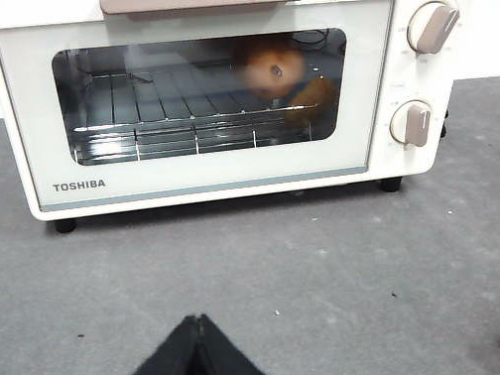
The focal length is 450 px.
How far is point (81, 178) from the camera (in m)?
0.366
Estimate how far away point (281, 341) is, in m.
0.286
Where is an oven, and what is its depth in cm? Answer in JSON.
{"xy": [176, 126], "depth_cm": 35.7}
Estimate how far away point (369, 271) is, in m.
0.341
